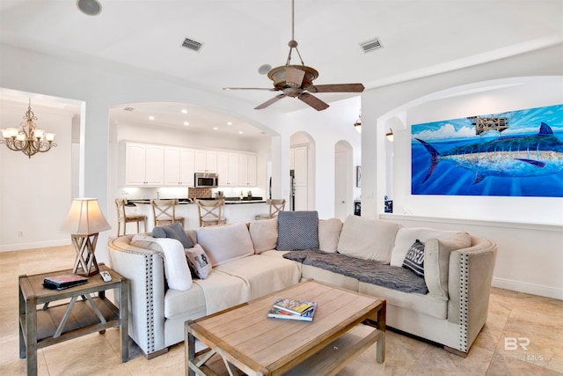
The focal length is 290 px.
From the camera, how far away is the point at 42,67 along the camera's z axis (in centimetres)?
333

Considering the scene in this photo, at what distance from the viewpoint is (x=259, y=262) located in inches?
128

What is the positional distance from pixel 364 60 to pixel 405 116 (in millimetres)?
1745

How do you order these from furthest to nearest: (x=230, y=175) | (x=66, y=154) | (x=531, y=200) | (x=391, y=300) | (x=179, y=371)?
1. (x=230, y=175)
2. (x=66, y=154)
3. (x=531, y=200)
4. (x=391, y=300)
5. (x=179, y=371)

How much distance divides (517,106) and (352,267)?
11.6 feet

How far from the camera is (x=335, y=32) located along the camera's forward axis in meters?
3.63

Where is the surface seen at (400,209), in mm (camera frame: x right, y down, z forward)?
(2190, 388, 5414)

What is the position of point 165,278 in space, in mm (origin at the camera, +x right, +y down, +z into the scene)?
(-952, 746, 2426)

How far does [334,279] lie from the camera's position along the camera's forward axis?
3035 millimetres

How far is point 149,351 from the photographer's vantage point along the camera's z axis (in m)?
2.23

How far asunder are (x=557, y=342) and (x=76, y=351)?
3978mm

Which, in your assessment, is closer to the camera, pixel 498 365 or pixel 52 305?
pixel 498 365

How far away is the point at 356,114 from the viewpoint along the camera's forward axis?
25.9ft

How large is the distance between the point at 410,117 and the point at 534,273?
2.96m

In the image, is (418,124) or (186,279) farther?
(418,124)

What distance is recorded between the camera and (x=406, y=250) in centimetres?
308

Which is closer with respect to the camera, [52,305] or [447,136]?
[52,305]

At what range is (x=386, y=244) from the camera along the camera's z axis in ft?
10.9

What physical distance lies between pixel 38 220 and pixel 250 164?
5378mm

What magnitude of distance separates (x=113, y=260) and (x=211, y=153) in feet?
19.9

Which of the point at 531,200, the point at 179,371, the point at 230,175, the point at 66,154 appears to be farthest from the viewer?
the point at 230,175

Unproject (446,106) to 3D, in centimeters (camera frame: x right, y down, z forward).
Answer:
(274, -136, 489)

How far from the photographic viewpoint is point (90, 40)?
320cm
